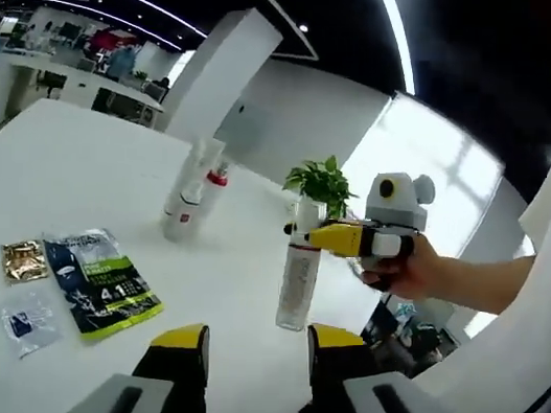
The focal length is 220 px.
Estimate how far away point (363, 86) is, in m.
2.37
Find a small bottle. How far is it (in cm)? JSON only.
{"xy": [300, 274], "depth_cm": 19.4}
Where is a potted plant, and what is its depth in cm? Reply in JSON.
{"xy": [321, 182], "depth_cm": 108.1}
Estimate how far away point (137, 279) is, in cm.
25.3
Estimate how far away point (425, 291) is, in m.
0.22
